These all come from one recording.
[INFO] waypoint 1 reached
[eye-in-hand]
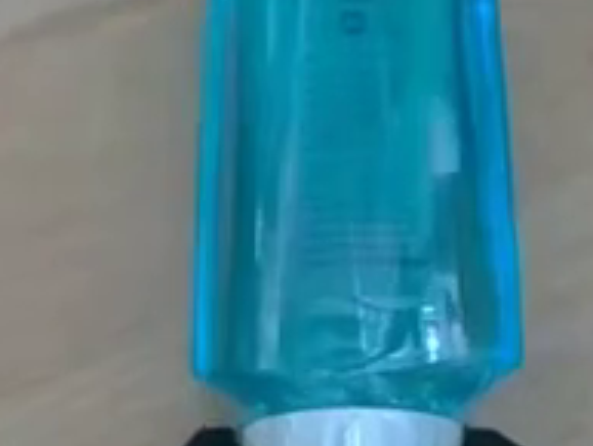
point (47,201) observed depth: 132mm
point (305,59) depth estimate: 110mm
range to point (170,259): 129mm
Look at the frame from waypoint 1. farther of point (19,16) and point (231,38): point (19,16)
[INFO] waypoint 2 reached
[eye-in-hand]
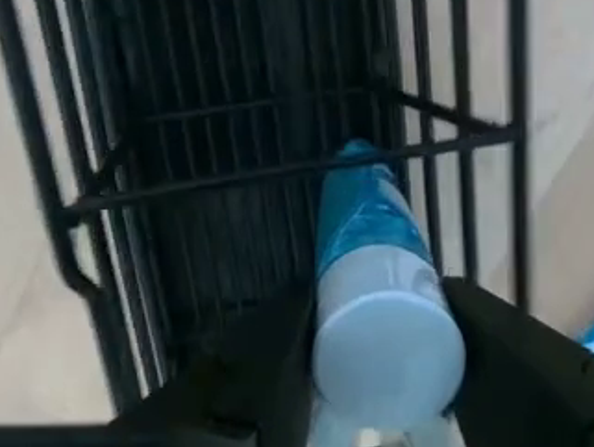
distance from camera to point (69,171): 194mm
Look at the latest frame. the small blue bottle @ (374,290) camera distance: 83mm
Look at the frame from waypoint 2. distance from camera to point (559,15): 175mm
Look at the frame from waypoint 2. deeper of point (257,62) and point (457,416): point (257,62)
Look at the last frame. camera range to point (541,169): 192mm
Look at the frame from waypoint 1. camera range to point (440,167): 106mm
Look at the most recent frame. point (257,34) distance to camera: 175mm
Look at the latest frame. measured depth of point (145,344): 196mm
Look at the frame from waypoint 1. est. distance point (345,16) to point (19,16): 55mm
